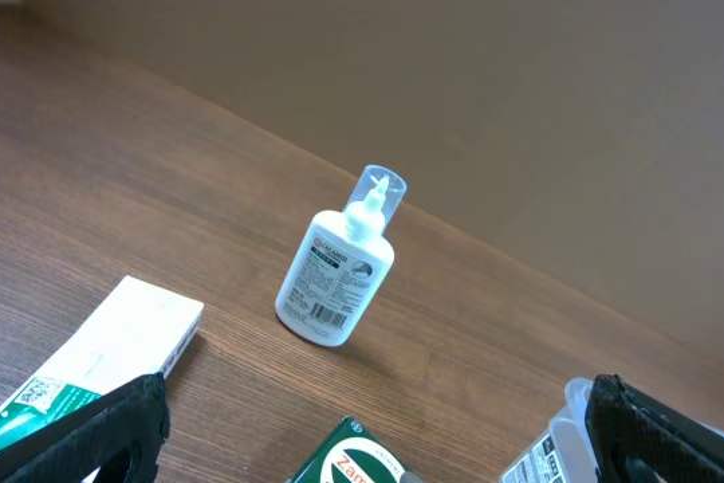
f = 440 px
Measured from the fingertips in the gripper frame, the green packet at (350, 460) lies 16 mm left, 140 mm down and 90 mm forward.
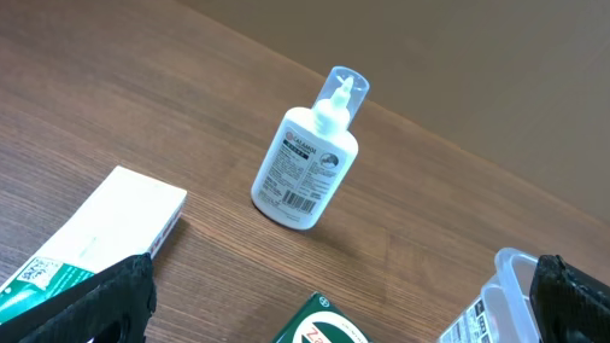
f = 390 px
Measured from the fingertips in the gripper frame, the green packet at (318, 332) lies 16 mm left, 140 mm down and 90 mm forward.
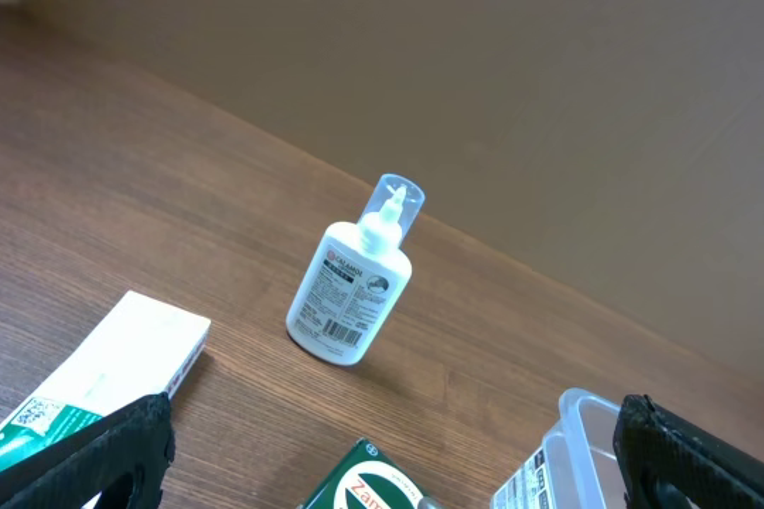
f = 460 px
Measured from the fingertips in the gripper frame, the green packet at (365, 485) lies 16 mm left, 140 mm down and 90 mm forward.
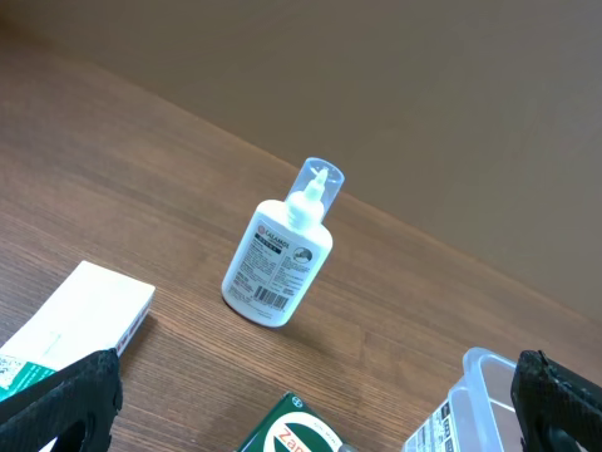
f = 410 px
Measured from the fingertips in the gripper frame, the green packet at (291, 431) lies 16 mm left, 141 mm down and 91 mm forward.
